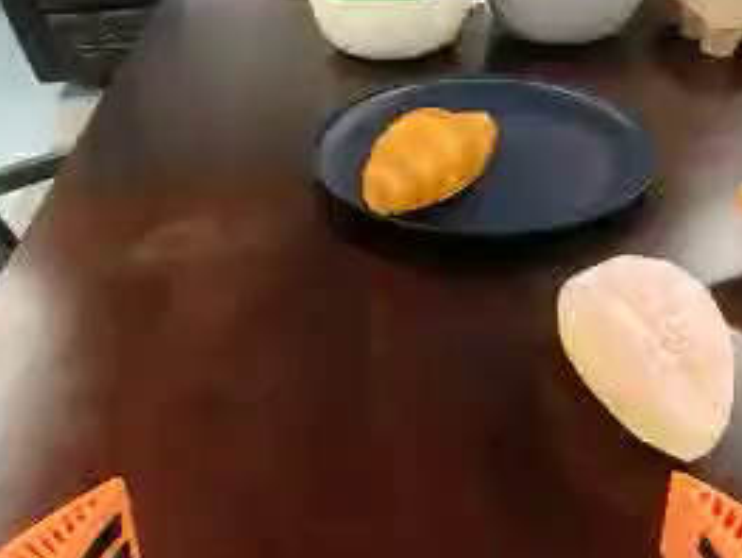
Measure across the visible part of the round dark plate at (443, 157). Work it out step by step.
True size ~ 24.8 cm
Edges: (315, 157), (652, 157)
Apparent size = 652 - 315 = 337 px
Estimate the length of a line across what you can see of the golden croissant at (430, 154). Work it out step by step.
True size ~ 6.6 cm
Edges: (430, 109), (430, 205)
Apparent size = 205 - 109 = 96 px
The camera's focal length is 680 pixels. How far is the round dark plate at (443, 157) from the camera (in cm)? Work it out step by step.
Distance from the camera = focal length * true size / apparent size = 680 * 24.8 / 337 = 50.0 cm
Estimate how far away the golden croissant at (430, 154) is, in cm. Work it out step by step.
Distance from the camera = focal length * true size / apparent size = 680 * 6.6 / 96 = 46.8 cm
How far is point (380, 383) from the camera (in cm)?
35.1
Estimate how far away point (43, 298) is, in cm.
40.9
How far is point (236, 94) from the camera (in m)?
0.627
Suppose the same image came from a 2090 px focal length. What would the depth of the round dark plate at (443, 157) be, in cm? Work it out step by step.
Distance from the camera = focal length * true size / apparent size = 2090 * 24.8 / 337 = 153.8 cm
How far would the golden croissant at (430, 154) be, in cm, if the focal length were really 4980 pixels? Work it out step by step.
Distance from the camera = focal length * true size / apparent size = 4980 * 6.6 / 96 = 342.4 cm
